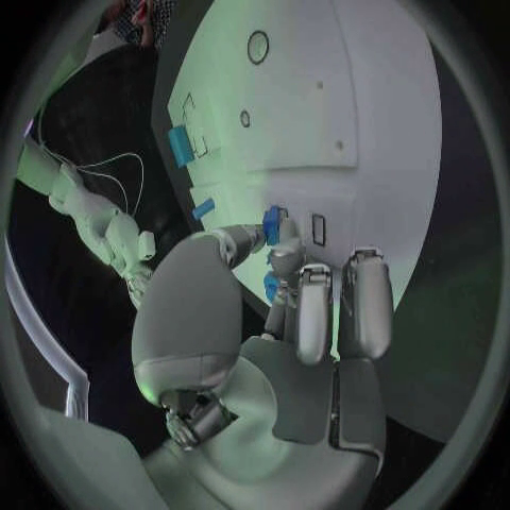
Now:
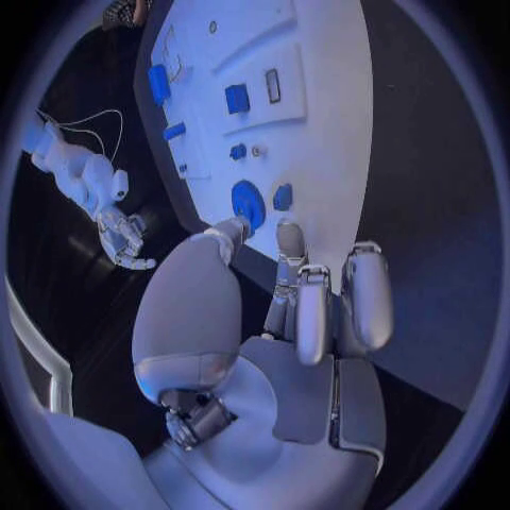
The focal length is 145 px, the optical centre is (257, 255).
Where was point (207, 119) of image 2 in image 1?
[240, 209]
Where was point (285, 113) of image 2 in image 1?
[328, 256]
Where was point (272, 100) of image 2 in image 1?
[317, 239]
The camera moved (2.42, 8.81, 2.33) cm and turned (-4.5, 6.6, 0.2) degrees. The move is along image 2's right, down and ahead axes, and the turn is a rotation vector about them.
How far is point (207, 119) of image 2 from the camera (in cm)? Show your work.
Match in image 1: (240, 209)
Lens distortion: too large to triangulate
Estimated depth: about 16.3 cm
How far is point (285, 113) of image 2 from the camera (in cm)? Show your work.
Match in image 1: (328, 256)
Lens distortion: too large to triangulate
Estimated depth: about 9.9 cm
